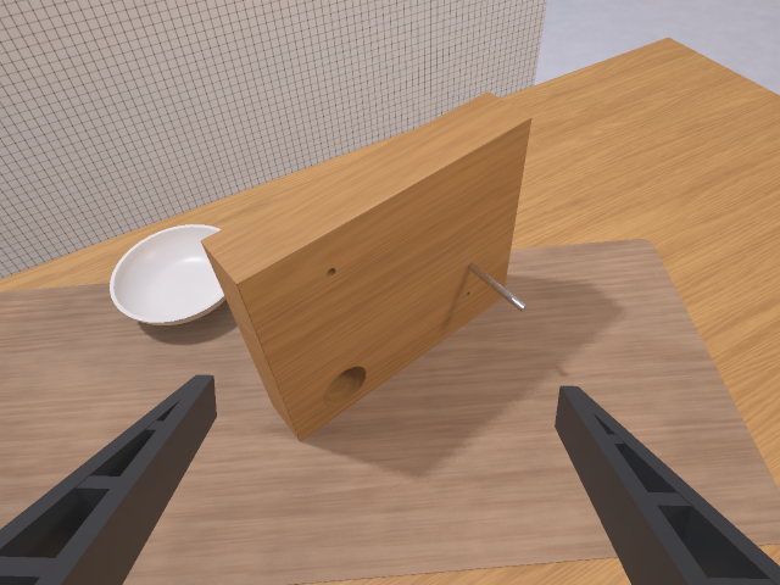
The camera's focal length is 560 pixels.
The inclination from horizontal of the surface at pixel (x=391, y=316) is 90 deg.
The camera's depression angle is 50 deg.
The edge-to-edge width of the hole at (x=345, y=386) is 4 cm.
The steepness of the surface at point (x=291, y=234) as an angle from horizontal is 0 deg.
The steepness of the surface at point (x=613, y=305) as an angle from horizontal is 0 deg.
